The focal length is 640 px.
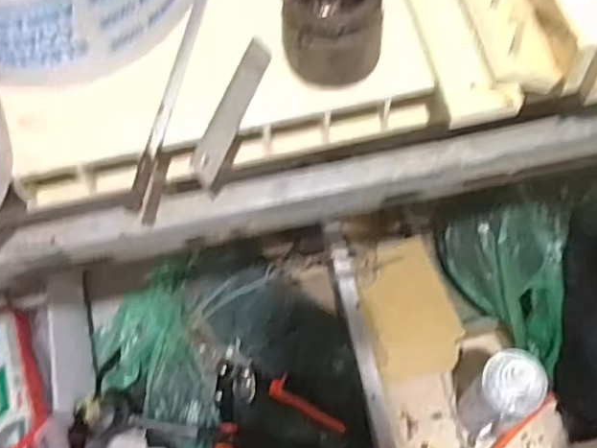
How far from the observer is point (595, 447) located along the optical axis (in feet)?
2.415

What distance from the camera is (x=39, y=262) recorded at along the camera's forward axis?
0.403 metres

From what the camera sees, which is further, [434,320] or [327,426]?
[434,320]

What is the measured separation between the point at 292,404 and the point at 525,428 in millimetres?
281

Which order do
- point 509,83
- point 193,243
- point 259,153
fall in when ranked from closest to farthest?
point 509,83 < point 259,153 < point 193,243

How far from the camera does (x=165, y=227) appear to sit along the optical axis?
1.301ft

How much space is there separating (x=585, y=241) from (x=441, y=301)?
0.584ft

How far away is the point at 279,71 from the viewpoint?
386mm

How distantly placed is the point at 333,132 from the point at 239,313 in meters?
0.419

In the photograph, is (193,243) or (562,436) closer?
(193,243)

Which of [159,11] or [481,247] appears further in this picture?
[481,247]

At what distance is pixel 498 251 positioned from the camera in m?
0.714

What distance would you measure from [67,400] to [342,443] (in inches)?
11.94

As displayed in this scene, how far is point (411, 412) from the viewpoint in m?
0.771

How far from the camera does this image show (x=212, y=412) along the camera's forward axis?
0.732 meters

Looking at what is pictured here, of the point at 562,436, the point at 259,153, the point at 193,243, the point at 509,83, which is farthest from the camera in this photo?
the point at 562,436

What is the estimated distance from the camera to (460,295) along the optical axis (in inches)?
31.95

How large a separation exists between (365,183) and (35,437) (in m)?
0.435

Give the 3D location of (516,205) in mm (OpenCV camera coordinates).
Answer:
(240, -20, 697)

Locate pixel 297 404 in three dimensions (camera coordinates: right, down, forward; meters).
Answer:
(-0.001, 0.202, 0.711)

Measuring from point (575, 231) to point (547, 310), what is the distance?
0.305ft

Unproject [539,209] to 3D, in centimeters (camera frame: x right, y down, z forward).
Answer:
(26.8, -1.6, 70.4)

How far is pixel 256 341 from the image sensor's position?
2.479 ft
